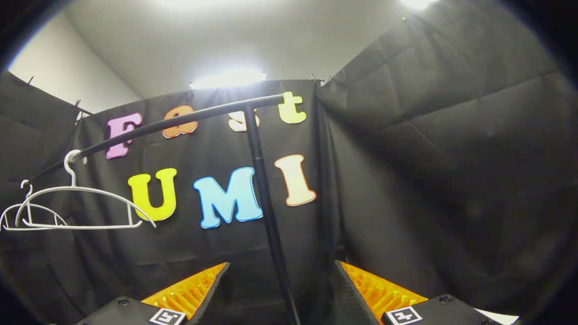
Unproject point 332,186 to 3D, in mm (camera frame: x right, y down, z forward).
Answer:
(226, 139, 1039)

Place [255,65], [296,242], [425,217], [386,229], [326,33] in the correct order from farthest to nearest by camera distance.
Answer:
[255,65] → [326,33] → [296,242] → [386,229] → [425,217]

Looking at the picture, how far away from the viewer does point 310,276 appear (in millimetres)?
922

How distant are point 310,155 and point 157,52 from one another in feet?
7.674

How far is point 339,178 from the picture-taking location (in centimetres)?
102.0

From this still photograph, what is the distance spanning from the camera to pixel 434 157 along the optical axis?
1.919 feet

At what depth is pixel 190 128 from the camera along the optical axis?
1.104m

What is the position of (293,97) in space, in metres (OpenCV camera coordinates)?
(0.032, -0.495, 1.315)

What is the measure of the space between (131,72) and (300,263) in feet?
10.152

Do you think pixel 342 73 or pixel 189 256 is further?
pixel 342 73

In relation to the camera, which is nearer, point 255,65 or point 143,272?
point 143,272

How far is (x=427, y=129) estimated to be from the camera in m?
0.621

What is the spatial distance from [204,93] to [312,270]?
4.608 ft

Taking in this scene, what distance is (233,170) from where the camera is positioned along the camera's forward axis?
105.9 centimetres

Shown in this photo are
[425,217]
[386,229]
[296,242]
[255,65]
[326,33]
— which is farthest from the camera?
[255,65]

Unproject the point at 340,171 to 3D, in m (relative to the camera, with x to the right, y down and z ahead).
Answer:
(0.263, 0.051, 1.030)

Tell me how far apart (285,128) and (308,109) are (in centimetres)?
22.7

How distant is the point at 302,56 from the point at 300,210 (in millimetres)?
2318

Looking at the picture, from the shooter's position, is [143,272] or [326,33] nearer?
[143,272]

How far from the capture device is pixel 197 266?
0.824m

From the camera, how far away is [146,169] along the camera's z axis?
96.6cm

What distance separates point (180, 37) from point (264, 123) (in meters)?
1.793

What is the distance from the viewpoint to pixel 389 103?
2.600ft
